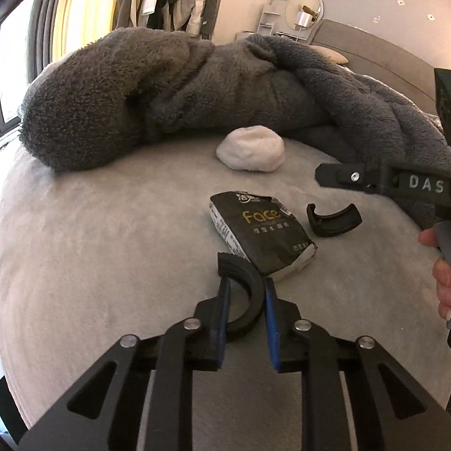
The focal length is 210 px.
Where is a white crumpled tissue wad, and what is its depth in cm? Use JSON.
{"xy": [251, 152], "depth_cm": 19.9}
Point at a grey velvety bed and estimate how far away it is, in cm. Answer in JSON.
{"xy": [92, 243], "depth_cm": 11.6}
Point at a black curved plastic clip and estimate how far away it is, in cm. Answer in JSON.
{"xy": [256, 294], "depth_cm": 10.6}
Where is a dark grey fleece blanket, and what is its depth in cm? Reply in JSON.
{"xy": [143, 90], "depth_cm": 14.7}
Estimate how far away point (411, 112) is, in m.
0.211
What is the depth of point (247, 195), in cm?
16.0
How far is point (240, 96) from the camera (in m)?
0.196
